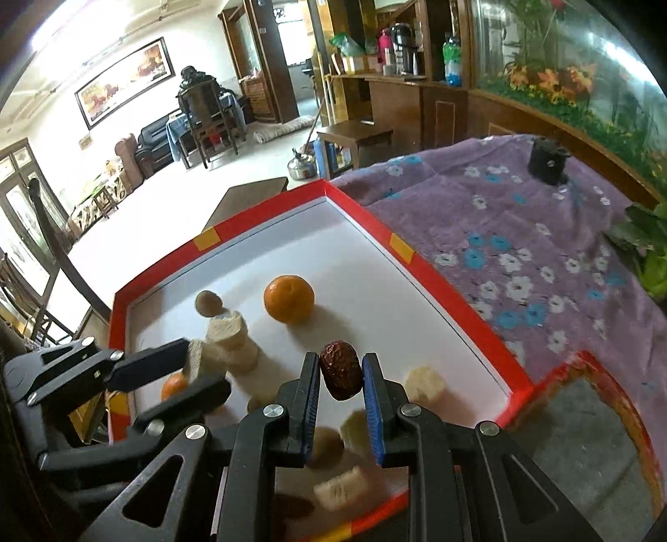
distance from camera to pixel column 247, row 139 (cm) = 274.9
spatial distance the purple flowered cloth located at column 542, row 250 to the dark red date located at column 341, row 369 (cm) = 23.1
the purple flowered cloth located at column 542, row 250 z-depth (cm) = 19.1
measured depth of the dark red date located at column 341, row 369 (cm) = 11.3
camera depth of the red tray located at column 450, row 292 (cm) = 15.4
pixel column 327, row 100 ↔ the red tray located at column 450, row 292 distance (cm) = 205.3
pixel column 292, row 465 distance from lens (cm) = 6.5
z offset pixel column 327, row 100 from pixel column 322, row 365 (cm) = 143.1
